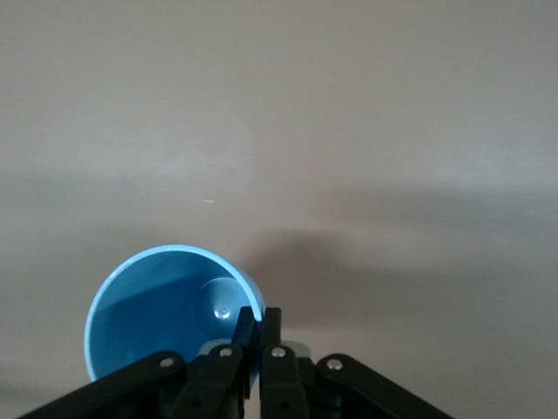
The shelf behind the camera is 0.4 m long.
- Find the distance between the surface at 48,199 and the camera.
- ~11.7 inches
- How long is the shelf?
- 0.4 m
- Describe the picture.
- A black gripper is at the edge of a light-blue cup on a smooth, greyish surface.
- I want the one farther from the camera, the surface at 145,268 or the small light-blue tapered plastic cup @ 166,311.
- The small light-blue tapered plastic cup @ 166,311
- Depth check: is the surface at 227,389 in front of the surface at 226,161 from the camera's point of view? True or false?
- True
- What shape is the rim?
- Round
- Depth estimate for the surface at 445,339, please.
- ~11.4 inches
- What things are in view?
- A blue cup, a black gripper and a plain greyish surface are in view.
